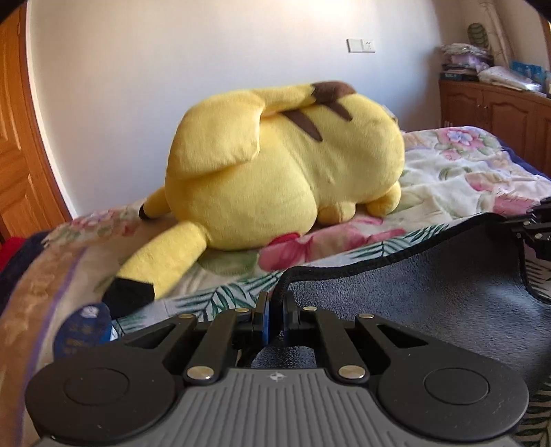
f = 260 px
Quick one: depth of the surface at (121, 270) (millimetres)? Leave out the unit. 262
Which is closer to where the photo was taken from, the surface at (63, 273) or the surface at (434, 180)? surface at (63, 273)
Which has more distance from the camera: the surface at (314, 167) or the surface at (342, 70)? surface at (342, 70)
